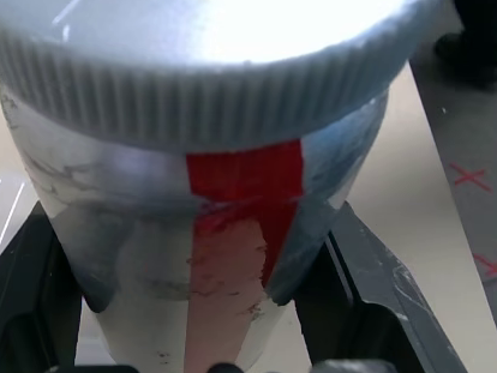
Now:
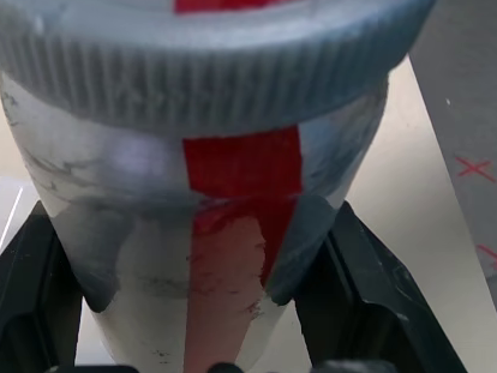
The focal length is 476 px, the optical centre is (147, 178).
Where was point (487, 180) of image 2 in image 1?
[483, 189]
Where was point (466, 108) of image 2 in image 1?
[462, 117]
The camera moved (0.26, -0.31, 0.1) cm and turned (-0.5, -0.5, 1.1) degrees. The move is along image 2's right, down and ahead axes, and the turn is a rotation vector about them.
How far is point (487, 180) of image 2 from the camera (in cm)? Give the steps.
Same point in image 1: (483, 189)
Lens distortion: small
With the camera's turn undone = (483, 189) rotated by (0.5, 0.5, -1.1) degrees = (489, 178)
Parallax in x = 489 - 487 = 2 px, too small to triangulate
Depth ≈ 112.7 cm
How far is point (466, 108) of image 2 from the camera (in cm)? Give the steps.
Same point in image 1: (462, 117)
Lens distortion: small
With the camera's turn undone = (462, 117) rotated by (0.5, 0.5, -1.1) degrees = (467, 106)
Parallax in y = 106 - 108 = -2 px, too small to triangulate
Depth ≈ 126.9 cm
